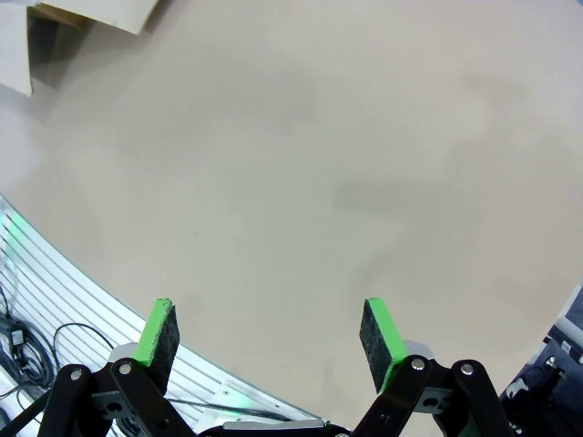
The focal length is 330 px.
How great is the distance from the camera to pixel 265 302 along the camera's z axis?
315 millimetres

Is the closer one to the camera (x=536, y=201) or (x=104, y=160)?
(x=536, y=201)

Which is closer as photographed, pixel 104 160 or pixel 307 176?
pixel 307 176

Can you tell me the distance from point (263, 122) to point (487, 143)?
21.0cm

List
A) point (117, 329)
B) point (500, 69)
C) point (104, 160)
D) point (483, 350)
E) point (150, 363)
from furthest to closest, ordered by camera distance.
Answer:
point (117, 329)
point (104, 160)
point (483, 350)
point (500, 69)
point (150, 363)

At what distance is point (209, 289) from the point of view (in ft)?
1.056

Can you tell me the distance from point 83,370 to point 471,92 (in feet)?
1.113

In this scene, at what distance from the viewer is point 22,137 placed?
13.19 inches

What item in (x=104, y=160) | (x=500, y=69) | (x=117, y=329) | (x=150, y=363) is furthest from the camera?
(x=117, y=329)

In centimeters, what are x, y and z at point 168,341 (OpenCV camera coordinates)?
(-5.2, 5.0, 12.8)

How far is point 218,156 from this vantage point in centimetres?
30.0

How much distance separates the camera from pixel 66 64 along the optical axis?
1.012 feet

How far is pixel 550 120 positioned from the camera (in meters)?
0.249

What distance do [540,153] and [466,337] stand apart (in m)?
0.201

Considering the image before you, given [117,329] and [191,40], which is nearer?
[191,40]

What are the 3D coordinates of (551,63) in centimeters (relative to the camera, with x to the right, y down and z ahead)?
(27.2, -17.0, 23.7)

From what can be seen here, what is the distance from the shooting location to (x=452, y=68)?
10.13 inches

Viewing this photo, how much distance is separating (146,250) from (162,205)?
0.054 m

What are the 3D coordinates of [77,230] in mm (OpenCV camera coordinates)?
(-256, 7, 337)

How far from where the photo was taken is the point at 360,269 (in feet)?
0.977

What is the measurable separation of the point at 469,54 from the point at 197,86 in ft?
0.859

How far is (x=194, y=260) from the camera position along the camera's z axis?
0.319 metres

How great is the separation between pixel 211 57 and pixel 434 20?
0.711ft
